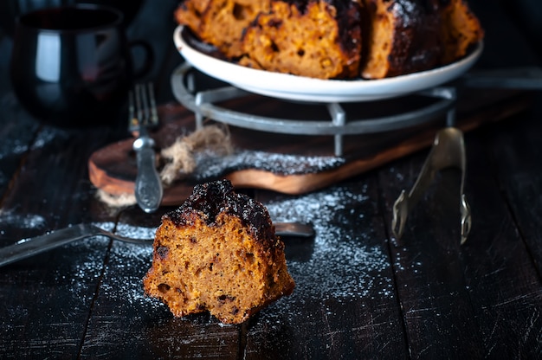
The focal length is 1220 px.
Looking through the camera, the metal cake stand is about 85.6cm away.
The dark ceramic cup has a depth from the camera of 92.4cm.
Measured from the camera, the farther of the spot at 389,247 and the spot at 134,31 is the spot at 134,31.
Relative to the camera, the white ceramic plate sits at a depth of 83.8cm.
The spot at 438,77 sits 86.2cm from the camera.
